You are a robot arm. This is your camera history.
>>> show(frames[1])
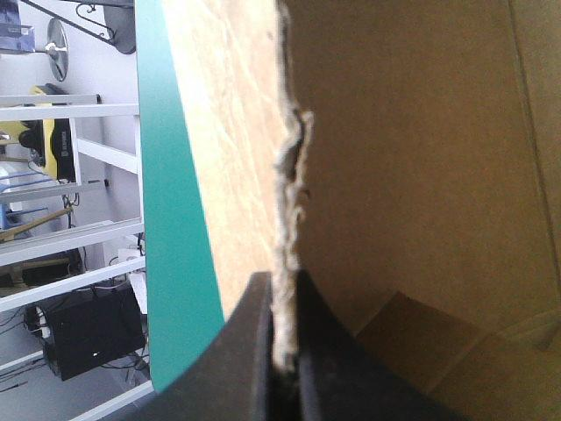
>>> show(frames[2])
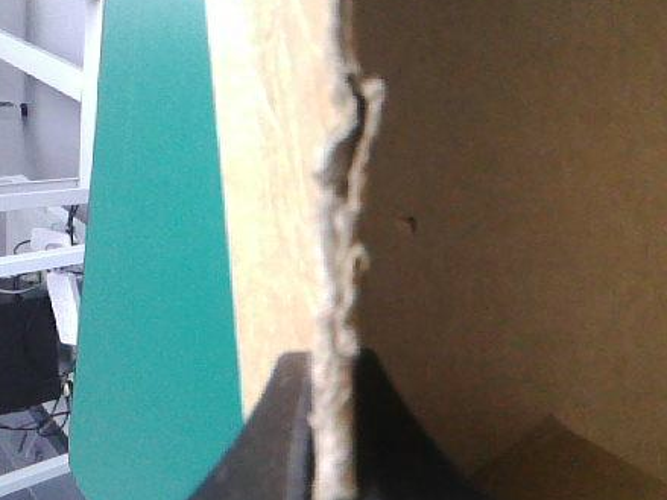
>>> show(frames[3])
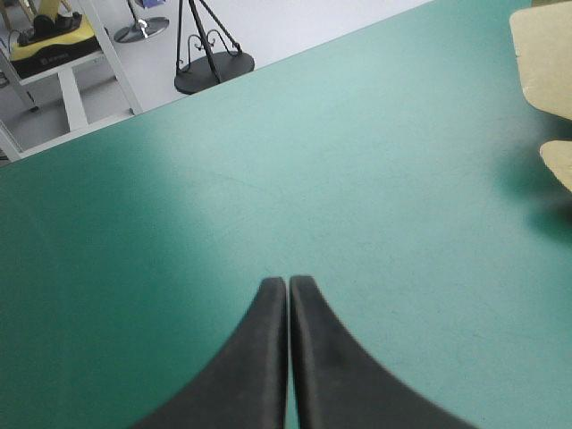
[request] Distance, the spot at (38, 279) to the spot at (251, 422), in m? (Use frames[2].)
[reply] roughly 2.88 m
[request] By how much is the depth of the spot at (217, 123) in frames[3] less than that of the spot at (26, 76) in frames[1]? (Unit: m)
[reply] 3.34 m
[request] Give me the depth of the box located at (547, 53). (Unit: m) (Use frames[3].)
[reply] roughly 0.40 m
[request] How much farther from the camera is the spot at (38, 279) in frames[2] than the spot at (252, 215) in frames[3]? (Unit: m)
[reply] 2.29 m
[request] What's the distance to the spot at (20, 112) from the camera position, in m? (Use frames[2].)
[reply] roughly 3.29 m
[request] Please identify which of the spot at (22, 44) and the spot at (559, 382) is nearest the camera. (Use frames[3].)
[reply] the spot at (559, 382)
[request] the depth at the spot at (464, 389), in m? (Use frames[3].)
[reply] roughly 0.30 m
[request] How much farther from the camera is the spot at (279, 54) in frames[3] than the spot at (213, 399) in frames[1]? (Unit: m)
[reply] 2.98 m
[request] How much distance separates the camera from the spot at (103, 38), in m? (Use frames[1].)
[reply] roughly 2.89 m
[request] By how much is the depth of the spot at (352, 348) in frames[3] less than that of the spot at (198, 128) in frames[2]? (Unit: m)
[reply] 0.41 m
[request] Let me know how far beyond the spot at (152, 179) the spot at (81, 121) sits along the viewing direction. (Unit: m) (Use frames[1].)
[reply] roughly 2.68 m
